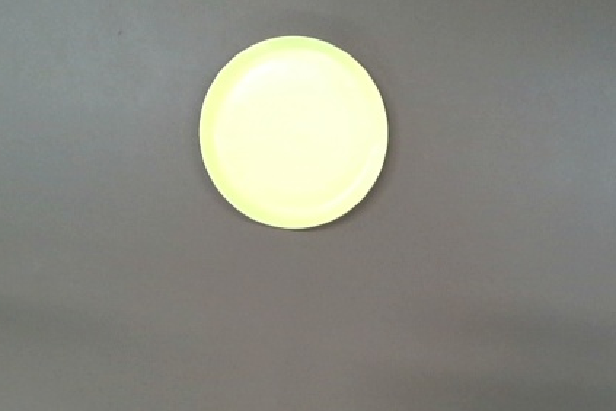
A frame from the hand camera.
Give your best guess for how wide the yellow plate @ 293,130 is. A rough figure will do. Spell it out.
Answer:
Nineteen centimetres
